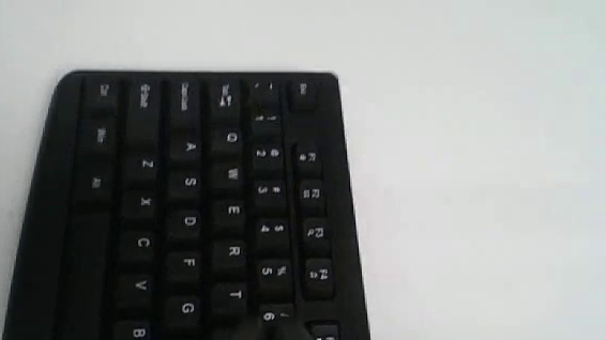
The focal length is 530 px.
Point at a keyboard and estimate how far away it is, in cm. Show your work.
Location: (191, 209)
Endpoints: (11, 292), (362, 292)
Apparent size = 362 - 11 = 351 px
Actual size ≈ 14.5 cm
Depth = focal length × actual size / apparent size = 530 × 14.5 / 351 = 21.9 cm
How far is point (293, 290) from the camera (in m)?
0.22
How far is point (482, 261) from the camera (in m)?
0.26
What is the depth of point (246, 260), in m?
0.22
